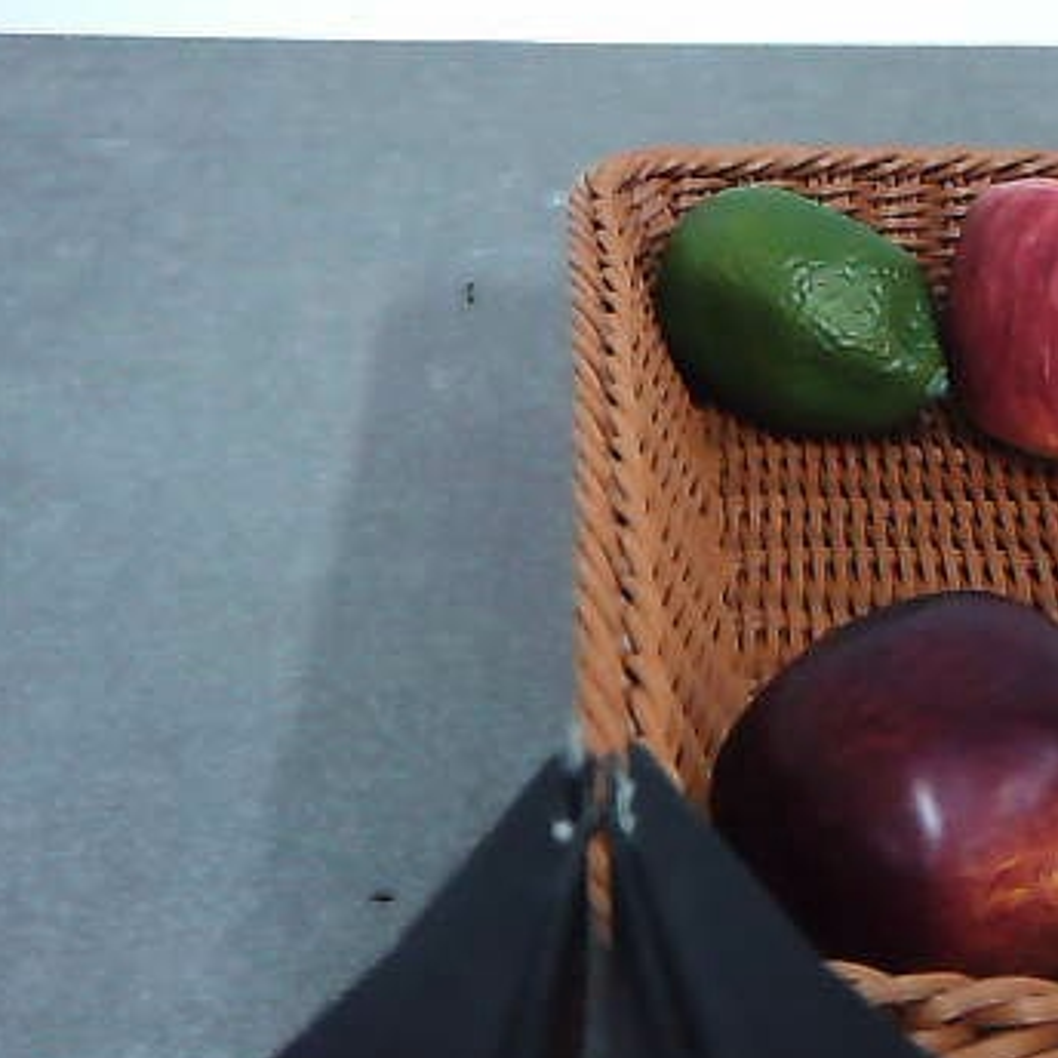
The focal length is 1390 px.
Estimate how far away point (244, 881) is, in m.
0.261
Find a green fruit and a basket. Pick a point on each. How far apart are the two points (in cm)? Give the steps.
Green fruit: pixel (795, 312), depth ≈ 34.5 cm
Basket: pixel (733, 536), depth ≈ 33.4 cm
Difference in the image plane ≈ 5.7 cm
Depth difference = 34.5 − 33.4 = 1.1 cm
Distance = √(difference in the image plane² + depth difference²) = √(5.7² + 1.1²) = 5.8 cm
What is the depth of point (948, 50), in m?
0.710
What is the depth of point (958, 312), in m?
0.352
